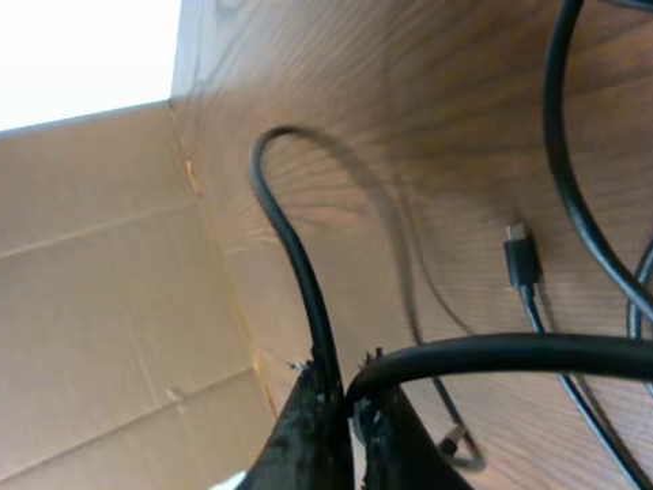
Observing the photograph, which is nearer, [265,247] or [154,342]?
[265,247]

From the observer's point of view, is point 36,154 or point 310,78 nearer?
point 310,78

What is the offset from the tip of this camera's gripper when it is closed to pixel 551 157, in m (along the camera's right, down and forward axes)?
(0.086, -0.068, 0.073)

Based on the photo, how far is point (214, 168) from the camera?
2.398 ft

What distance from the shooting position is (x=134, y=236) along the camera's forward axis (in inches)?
34.90

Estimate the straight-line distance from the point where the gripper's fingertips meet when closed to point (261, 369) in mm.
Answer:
891

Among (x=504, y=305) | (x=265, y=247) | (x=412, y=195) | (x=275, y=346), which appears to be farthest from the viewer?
(x=275, y=346)

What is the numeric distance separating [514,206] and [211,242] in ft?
2.681

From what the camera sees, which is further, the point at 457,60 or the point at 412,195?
the point at 412,195

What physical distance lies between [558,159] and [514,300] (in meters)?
0.073

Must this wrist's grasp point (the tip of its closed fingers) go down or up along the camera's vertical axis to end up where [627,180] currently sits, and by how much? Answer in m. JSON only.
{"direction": "up", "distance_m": 0.056}

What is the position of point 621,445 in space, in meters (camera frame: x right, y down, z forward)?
(0.122, 0.083, 0.180)

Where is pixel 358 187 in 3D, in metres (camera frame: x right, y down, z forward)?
(0.023, -0.041, 0.313)

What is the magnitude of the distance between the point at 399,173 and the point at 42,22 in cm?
56.4

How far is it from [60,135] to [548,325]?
92.9cm

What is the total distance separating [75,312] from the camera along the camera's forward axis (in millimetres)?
839

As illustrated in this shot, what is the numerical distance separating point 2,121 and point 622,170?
0.970 m

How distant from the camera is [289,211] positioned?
46.4 centimetres

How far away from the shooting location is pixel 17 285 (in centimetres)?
80.8

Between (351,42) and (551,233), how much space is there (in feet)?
0.539

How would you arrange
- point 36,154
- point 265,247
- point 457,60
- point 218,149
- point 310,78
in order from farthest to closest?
point 36,154
point 218,149
point 265,247
point 310,78
point 457,60

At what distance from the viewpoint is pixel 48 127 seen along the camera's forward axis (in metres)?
0.843

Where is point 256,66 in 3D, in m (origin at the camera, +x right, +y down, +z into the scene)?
(-0.066, -0.170, 0.419)

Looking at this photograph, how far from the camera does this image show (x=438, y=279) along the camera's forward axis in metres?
0.260

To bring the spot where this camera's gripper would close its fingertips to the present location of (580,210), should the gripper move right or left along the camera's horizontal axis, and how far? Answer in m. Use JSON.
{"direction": "right", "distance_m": 0.093}

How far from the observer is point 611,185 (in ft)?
0.494

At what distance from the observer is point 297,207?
43.4 cm
